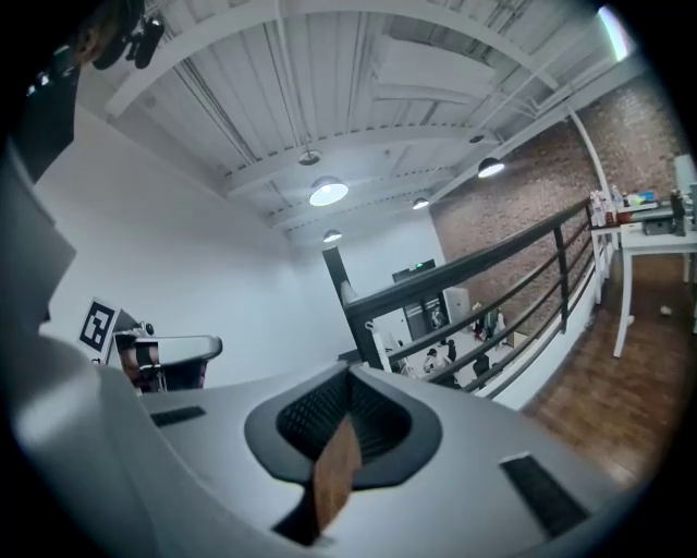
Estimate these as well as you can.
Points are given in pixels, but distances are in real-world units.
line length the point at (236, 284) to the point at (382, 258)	507cm
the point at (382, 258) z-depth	615cm
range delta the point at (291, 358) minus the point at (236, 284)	90cm
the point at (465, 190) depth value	434cm
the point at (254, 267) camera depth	272cm
